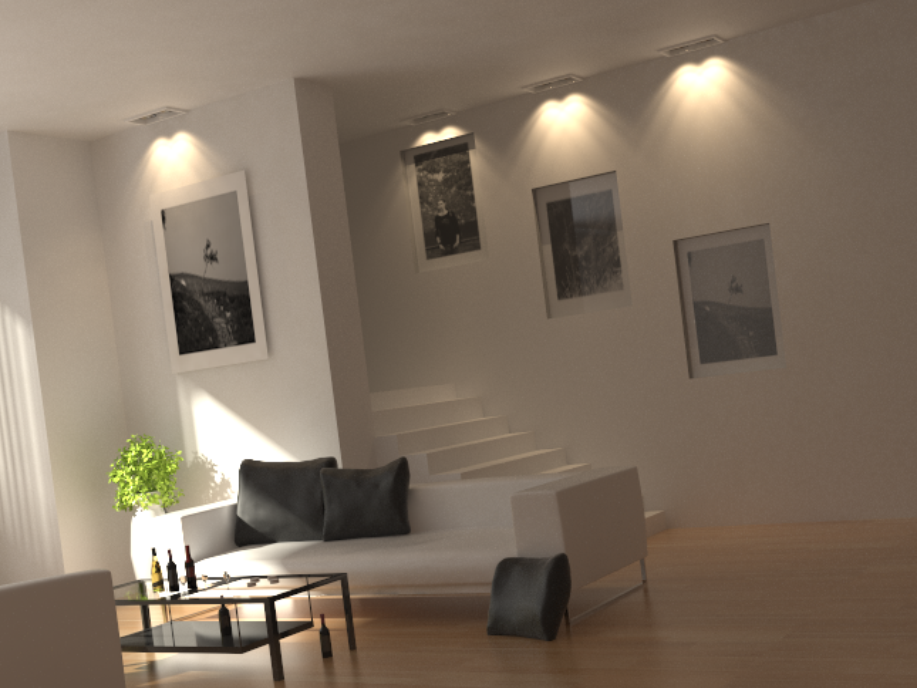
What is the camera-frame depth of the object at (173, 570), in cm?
708.0
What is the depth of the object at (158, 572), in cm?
713.9
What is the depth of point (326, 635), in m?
6.817
